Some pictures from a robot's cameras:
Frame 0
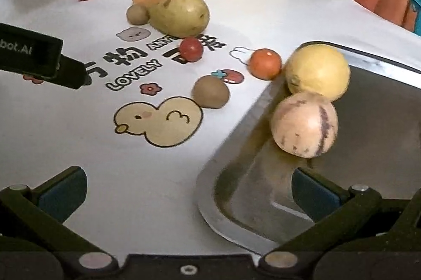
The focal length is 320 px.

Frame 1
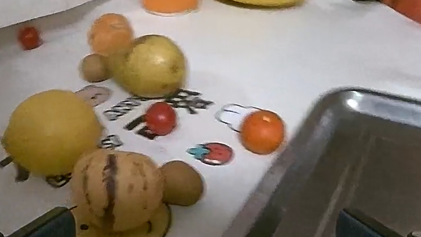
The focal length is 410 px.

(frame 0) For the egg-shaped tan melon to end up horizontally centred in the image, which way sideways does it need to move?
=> left
